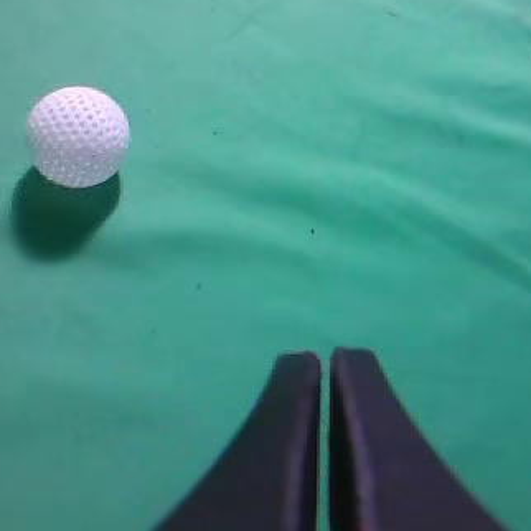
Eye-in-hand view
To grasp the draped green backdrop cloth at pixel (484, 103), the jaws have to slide right.
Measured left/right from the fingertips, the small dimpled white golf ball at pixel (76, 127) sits 3.7 inches left.
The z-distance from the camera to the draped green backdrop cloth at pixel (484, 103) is 15.4 inches.
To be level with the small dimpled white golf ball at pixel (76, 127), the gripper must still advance 7.7 inches.
